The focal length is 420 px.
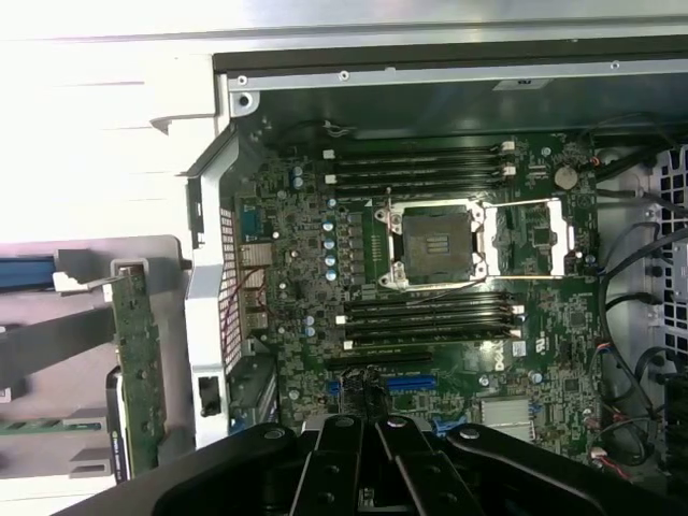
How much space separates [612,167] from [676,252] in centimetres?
10.9

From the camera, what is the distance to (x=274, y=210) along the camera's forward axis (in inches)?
13.99

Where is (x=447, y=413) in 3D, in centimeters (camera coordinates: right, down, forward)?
(9.1, 13.1, 36.7)

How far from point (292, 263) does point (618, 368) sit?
306 millimetres

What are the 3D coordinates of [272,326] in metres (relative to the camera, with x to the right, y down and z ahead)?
(-0.059, 0.053, 0.355)

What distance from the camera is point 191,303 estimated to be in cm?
20.7

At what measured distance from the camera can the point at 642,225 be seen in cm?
36.6

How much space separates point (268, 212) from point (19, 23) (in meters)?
0.270

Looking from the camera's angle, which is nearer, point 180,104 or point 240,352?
point 180,104

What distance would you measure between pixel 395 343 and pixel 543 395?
5.54 inches

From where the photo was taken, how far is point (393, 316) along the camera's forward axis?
1.182 feet

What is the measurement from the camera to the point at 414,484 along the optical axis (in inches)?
3.08

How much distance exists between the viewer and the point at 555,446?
1.219 ft

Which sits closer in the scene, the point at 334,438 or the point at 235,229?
the point at 334,438

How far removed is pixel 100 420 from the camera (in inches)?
13.69

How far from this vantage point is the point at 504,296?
0.361 m

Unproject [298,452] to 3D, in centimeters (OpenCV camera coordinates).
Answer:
(-1.1, 4.5, 10.0)

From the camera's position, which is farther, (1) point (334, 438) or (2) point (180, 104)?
(2) point (180, 104)

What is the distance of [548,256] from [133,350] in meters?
0.342

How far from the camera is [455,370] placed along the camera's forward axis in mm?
366

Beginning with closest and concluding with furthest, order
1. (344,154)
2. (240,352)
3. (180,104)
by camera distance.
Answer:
(180,104) < (240,352) < (344,154)

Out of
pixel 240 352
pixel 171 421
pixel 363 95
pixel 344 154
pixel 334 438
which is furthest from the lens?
pixel 171 421

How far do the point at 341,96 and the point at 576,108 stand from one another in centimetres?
18.2
